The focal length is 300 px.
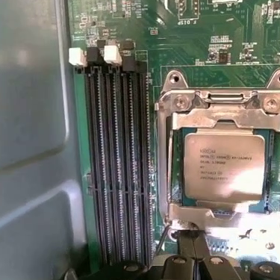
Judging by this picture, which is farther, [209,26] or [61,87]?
[61,87]

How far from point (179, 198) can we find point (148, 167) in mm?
26

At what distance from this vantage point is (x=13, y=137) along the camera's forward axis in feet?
0.47

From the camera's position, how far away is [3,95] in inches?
5.46

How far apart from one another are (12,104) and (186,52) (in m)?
0.09

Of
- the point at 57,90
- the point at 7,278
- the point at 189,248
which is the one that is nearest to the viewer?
the point at 189,248

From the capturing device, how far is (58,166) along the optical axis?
17.8 cm

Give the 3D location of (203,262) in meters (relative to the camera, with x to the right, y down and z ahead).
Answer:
(0.024, 0.046, 0.106)

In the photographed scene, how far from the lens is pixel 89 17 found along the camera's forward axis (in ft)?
0.57

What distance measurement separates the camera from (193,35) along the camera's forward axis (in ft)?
0.51

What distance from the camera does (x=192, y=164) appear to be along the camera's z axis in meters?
0.16

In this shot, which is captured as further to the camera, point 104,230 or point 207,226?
point 104,230

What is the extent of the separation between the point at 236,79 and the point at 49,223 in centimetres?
13.5

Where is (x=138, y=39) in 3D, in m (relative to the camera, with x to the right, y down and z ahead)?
(0.000, -0.056, 0.166)

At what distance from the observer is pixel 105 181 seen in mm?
191

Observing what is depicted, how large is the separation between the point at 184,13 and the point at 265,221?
121mm

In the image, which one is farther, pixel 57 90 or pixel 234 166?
pixel 57 90

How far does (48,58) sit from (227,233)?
0.461ft

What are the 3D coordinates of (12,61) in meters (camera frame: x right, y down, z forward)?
(-0.059, -0.036, 0.144)

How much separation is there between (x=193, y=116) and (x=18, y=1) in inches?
4.00

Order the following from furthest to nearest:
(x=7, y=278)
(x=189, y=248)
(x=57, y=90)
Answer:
(x=57, y=90), (x=7, y=278), (x=189, y=248)

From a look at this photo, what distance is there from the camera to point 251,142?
14.8 centimetres

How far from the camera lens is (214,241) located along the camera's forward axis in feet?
0.57
